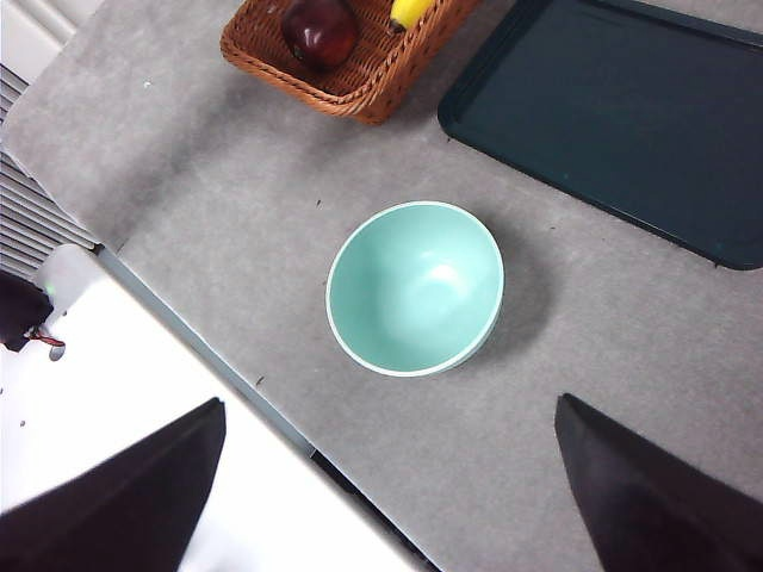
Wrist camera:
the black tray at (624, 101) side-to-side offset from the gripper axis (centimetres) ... right: 17.0
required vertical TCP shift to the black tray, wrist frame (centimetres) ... up: 5.4
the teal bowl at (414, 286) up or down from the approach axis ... down
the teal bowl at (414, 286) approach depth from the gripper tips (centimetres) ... 26.7
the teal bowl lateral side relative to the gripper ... right
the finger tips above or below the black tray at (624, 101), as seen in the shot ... below
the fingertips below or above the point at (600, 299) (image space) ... below
